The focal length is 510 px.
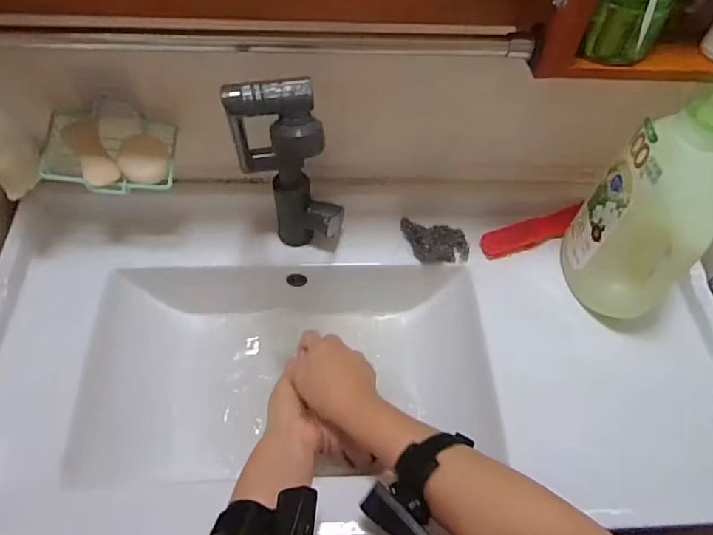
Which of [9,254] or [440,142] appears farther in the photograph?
[440,142]

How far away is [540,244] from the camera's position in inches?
28.94

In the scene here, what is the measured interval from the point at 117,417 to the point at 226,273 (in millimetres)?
227

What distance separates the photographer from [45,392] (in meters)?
0.606

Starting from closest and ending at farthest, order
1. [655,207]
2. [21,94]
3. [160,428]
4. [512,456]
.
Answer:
[655,207], [21,94], [160,428], [512,456]

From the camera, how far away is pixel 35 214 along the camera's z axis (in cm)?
69.3

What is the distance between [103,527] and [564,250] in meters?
0.676

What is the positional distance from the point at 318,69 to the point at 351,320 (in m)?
0.353

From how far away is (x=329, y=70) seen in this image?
0.692 meters

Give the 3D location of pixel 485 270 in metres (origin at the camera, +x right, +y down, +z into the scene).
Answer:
(0.195, 0.006, 0.766)

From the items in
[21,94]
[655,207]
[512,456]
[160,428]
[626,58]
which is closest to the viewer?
[626,58]

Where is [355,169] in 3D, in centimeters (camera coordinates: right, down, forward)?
(0.0, -14.1, 75.6)

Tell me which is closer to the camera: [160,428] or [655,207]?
[655,207]

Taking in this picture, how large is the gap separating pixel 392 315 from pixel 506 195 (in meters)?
0.256

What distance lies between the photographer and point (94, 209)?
2.399 ft

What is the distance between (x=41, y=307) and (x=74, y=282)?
0.049m

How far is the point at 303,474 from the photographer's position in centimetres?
52.2

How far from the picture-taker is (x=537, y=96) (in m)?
0.730

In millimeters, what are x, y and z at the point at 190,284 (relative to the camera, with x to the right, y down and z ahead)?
(-220, 24, 695)

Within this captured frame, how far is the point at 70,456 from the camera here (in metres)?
0.571

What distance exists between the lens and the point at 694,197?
0.523 meters

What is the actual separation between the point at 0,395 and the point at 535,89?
77.7 centimetres

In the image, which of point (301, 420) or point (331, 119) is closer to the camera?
point (301, 420)
